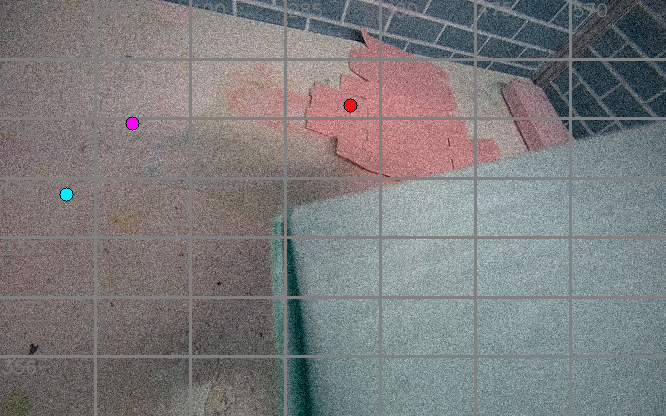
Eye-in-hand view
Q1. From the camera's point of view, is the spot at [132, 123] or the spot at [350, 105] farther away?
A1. spot at [350, 105]

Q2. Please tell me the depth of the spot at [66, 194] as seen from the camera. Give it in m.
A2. 0.205

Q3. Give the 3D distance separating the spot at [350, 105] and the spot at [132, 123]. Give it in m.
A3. 0.276

